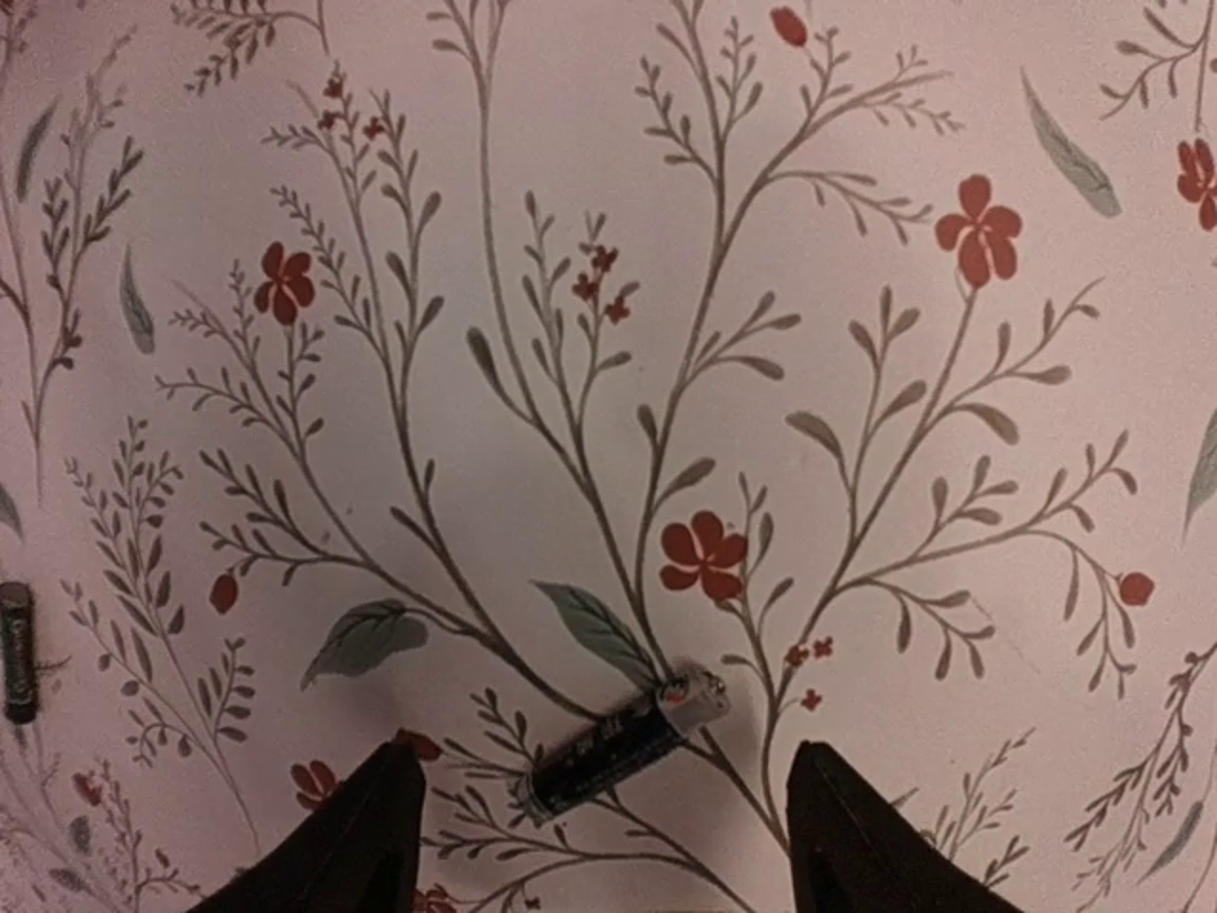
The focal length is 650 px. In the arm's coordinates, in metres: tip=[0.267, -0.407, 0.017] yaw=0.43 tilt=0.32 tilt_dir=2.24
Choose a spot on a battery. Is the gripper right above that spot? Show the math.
Battery: pixel (649, 727)
Going straight down, the gripper lands at: (610, 743)
Error right in the picture: about 0.007 m
Error up in the picture: about 0.003 m
Picture right, in the arm's axes = (cos(yaw), sin(yaw)) = (cos(0.43), sin(0.43)) = (0.909, 0.417)
Picture up, in the arm's axes = (-sin(yaw), cos(yaw)) = (-0.417, 0.909)
Move = error right * picture right + error up * picture up = 0.007 * (0.909, 0.417) + 0.003 * (-0.417, 0.909) = (0.005, 0.006) m
New position = tip + move = (0.267, -0.407) + (0.005, 0.006) = (0.272, -0.401) m
Length of the move = sqrt(0.005^2 + 0.006^2) = 0.008 m
Lined up (within 0.02 m)? 0.008 < 0.02, so yes
